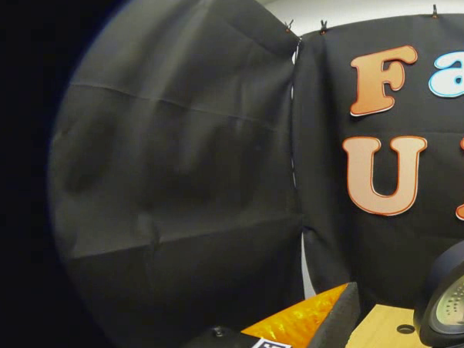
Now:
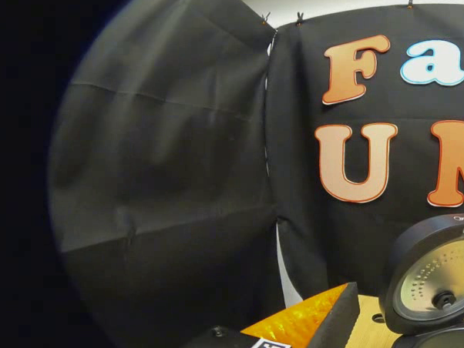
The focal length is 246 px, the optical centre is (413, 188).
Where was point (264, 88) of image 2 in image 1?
[290, 98]
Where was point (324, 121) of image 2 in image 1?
[352, 133]
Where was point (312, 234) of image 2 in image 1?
[338, 244]
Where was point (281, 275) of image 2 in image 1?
[305, 285]
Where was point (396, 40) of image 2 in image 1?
[423, 51]
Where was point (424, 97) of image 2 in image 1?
[453, 110]
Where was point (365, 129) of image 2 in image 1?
[395, 142]
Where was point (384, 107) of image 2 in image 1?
[414, 120]
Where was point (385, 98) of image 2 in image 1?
[414, 110]
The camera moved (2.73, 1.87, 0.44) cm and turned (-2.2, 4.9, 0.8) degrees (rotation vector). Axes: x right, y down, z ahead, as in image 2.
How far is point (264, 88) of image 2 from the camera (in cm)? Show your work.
Match in image 1: (290, 98)
Lens distortion: too large to triangulate
Depth ≈ 83.2 cm
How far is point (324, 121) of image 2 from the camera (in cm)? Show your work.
Match in image 1: (352, 133)
Lens distortion: too large to triangulate
Depth ≈ 83.0 cm
